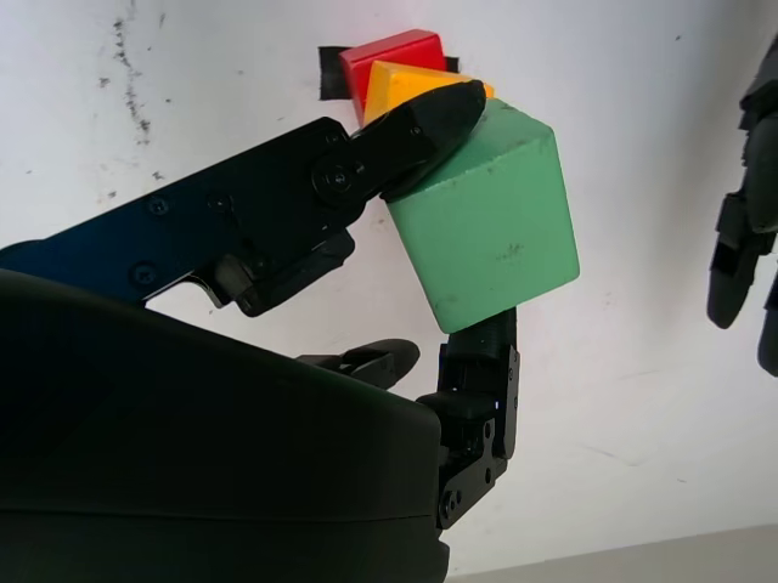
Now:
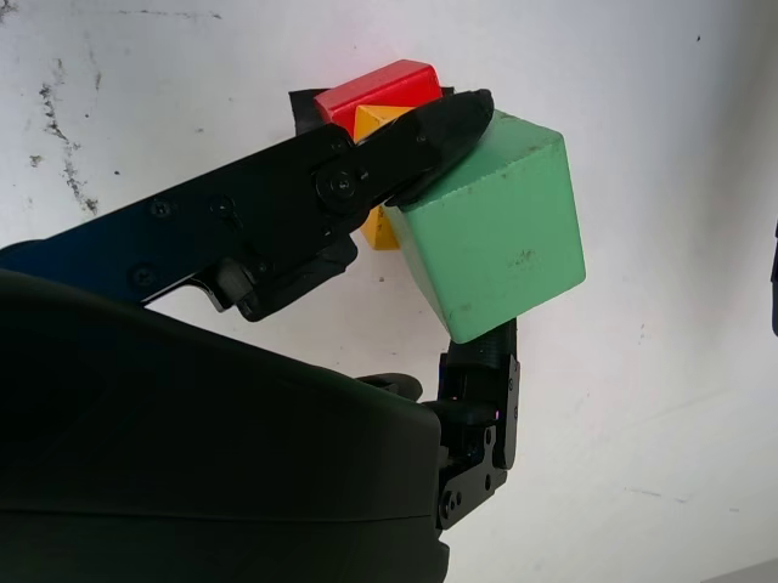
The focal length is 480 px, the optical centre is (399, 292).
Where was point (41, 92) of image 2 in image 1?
[115, 25]
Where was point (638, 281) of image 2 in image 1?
[608, 252]
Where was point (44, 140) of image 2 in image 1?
[112, 65]
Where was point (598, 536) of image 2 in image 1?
[554, 487]
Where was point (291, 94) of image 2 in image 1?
[319, 48]
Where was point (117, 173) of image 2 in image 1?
[168, 100]
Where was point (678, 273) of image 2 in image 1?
[646, 250]
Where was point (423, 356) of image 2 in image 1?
[411, 295]
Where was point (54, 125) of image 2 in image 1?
[122, 54]
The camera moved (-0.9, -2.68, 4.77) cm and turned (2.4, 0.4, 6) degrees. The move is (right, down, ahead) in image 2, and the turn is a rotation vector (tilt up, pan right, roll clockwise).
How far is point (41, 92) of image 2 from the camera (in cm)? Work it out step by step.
In image 1: (115, 25)
Lens distortion: small
With the camera's turn undone = (115, 25) rotated by (-2.4, -0.4, -6) degrees = (91, 80)
Parallax in x = 91 − 41 = 50 px
Pixels from centre = 91 − 399 = -308 px
Depth = (focal length × move right − pixels from centre × move ahead) ÷ parallax = (480 × (-0.9) − (-308) × 4.77) ÷ 50 = (-432 − (-1469.16)) ÷ 50 = 1037.16 ÷ 50 = 20.7 cm
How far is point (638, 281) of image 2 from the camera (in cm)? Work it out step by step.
In image 1: (608, 252)
Lens distortion: small
With the camera's turn undone = (608, 252) rotated by (-2.4, -0.4, -6) degrees = (599, 251)
Parallax in x = 599 − 638 = -39 px
Pixels from centre = 599 − 399 = 200 px
Depth = (focal length × move right − pixels from centre × move ahead) ÷ parallax = (480 × (-0.9) − 200 × 4.77) ÷ (-39) = (-432 − 954) ÷ (-39) = -1386 ÷ (-39) = 35.5 cm
